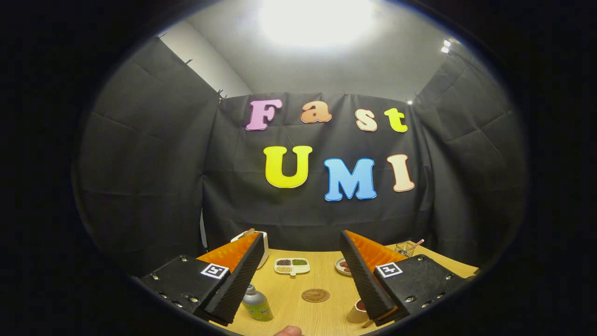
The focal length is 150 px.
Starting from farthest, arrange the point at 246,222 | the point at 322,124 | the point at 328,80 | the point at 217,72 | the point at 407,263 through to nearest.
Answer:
the point at 328,80 > the point at 217,72 > the point at 322,124 > the point at 246,222 > the point at 407,263

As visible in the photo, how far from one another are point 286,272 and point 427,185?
3.634 ft

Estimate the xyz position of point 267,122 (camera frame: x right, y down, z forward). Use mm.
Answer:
(-260, -439, 1048)

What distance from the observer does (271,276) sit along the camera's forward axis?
0.475 m

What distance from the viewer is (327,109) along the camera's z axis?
3.510ft

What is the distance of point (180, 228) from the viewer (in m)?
0.642

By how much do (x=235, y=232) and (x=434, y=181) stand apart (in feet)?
4.802

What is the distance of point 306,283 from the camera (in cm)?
43.7

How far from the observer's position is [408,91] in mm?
1608

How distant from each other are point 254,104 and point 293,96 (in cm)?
32.8

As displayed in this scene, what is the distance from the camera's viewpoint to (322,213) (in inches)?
34.74

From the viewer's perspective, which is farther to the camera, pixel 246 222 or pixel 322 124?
pixel 322 124

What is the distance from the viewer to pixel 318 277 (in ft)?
1.569

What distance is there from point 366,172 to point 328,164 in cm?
26.0

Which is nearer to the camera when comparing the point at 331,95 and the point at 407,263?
the point at 407,263

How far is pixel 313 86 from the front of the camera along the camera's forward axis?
1967 mm

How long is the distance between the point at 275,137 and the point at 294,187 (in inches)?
16.37

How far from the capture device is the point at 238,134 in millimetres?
1016

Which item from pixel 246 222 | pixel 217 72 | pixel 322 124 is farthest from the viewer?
pixel 217 72

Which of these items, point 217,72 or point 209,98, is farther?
point 217,72

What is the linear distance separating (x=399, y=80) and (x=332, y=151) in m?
1.962

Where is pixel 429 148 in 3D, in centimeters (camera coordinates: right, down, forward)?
(100.4, -23.5, 88.9)

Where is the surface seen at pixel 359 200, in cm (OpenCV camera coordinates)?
(34.8, 18.8, 89.4)
